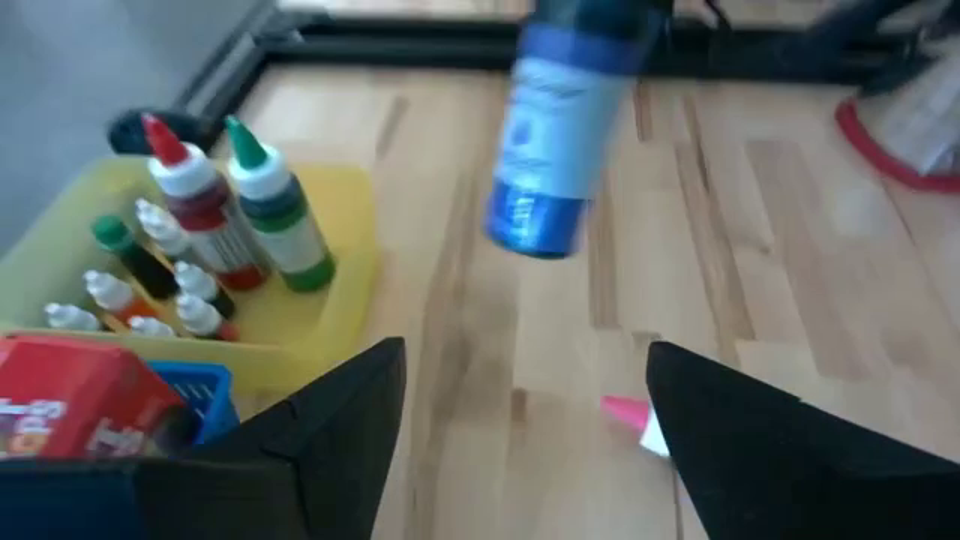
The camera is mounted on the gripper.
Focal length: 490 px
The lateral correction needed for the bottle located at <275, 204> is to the left.
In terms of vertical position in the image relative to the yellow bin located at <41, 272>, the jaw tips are further down.
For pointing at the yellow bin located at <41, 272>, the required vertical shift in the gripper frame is down.
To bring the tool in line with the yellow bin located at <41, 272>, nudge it left.
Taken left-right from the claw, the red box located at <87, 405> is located 13 centimetres left.
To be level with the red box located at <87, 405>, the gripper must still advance 3 centimetres.
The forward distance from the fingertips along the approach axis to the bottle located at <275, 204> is 16 centimetres.
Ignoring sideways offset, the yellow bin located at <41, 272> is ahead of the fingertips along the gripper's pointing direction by 16 centimetres.
